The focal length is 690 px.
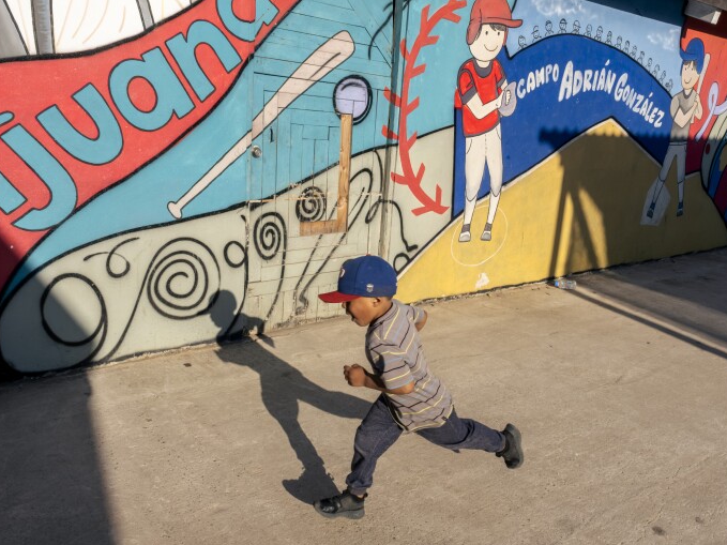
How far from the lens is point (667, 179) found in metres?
9.79

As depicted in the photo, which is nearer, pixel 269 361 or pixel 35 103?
pixel 35 103

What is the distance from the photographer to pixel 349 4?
224 inches

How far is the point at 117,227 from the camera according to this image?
4.83 meters

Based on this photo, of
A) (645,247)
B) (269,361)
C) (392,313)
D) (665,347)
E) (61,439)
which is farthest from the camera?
(645,247)

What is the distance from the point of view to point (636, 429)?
4637mm

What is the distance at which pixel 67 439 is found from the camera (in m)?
4.00

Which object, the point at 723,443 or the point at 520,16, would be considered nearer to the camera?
the point at 723,443

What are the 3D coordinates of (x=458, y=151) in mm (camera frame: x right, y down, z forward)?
(958, -1216, 6869)

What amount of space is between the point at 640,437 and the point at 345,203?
3073 millimetres

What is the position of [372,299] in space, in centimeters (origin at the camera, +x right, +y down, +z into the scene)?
(4, 12, 316)

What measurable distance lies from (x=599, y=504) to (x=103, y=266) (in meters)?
3.52

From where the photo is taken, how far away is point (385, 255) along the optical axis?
6543 millimetres

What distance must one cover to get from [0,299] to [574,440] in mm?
3795

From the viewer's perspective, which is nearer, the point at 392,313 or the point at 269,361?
the point at 392,313

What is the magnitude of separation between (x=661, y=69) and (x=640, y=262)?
2.72m

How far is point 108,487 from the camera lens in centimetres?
359

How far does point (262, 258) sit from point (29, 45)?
2.23m

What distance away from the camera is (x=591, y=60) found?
7998 mm

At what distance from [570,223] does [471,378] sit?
387cm

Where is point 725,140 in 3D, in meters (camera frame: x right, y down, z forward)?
(5.78, -2.11, 10.76)

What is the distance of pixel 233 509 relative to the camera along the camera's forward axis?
138 inches

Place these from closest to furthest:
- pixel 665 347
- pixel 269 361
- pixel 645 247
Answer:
1. pixel 269 361
2. pixel 665 347
3. pixel 645 247
